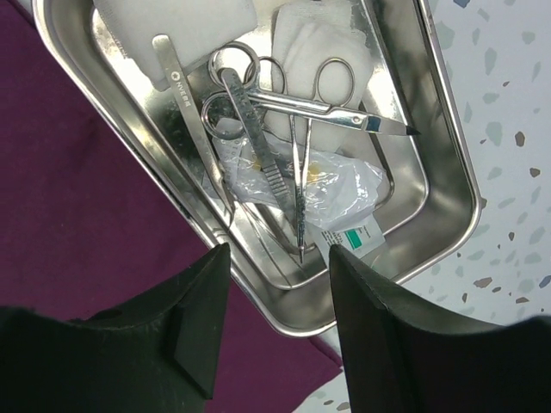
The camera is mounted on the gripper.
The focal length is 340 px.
Operator: Should you shift left or right to be lined up with the thin silver metal instrument near column 167, row 56?
Robot: left
Operator: find the forward offset of the thin silver metal instrument near column 167, row 56 from the fingertips along the approach axis
(Unit: mm) Just the number.
Robot: 94
